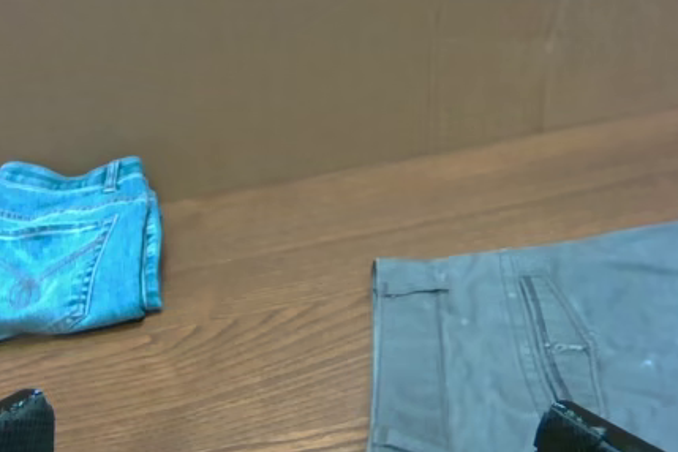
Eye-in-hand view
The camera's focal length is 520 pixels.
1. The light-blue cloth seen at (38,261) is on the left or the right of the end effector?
left
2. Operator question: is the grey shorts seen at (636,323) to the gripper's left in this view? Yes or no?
No
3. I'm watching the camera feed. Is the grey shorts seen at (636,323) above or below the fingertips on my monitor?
Above
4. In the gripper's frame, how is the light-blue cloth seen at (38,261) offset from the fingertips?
Left: 23.1 centimeters, down: 14.5 centimeters, forward: 32.5 centimeters
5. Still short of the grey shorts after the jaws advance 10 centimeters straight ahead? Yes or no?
Yes
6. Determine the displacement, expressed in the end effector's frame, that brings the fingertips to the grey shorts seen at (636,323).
Right: 22.3 centimeters, down: 12.7 centimeters, forward: 20.8 centimeters
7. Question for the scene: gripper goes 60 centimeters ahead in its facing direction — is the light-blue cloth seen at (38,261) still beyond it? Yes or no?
No
